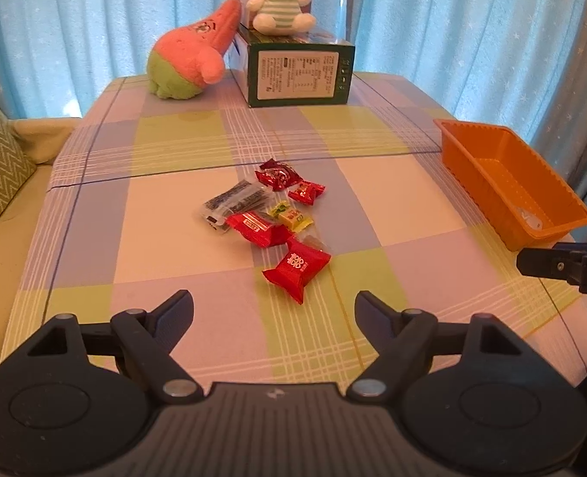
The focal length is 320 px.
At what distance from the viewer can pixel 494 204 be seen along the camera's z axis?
1.257ft

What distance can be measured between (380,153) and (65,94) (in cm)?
111.6

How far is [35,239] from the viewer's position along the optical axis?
1.003 feet

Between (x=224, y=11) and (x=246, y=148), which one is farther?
(x=224, y=11)

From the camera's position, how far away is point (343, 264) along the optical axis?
0.342 metres

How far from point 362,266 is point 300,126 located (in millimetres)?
294

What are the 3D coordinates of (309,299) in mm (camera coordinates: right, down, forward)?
(16, 59, 309)

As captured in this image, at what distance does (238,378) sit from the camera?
24.9 cm

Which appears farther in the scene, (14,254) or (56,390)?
(14,254)

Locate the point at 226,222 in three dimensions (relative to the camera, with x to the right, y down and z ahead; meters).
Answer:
(-0.067, -0.016, 0.318)

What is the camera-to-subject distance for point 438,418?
0.050m

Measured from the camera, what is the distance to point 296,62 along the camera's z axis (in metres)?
0.516

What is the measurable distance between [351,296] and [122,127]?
18.16 inches

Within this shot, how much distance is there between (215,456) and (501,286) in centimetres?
40.0

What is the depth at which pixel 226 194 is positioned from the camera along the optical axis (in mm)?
365

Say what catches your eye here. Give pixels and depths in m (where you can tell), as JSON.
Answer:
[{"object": "pink plush", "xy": [193, 56], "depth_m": 0.503}, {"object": "dark clear-wrapped bar", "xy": [234, 202]}, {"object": "green box", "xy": [299, 74], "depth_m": 0.534}, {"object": "large red packet", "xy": [297, 266], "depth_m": 0.298}, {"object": "yellow candy", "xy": [291, 216], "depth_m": 0.365}]

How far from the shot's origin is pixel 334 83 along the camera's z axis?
1.862 ft
